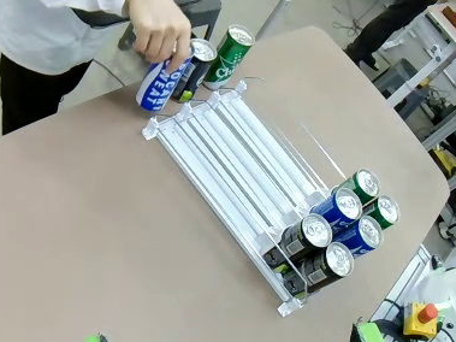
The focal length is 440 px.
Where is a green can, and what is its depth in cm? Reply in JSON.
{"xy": [362, 182], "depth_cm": 66.4}
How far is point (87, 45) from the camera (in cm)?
81.9
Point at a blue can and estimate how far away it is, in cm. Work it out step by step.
Pixel: (341, 208)
Opposite edges: (327, 221), (354, 193)
Apparent size = √((354 - 327)² + (221 - 193)²) = 39 px
True size ≈ 6.0 cm
Depth = focal length × true size / apparent size = 440 × 6.0 / 39 = 67.7 cm
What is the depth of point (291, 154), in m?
0.823
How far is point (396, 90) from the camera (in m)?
2.415
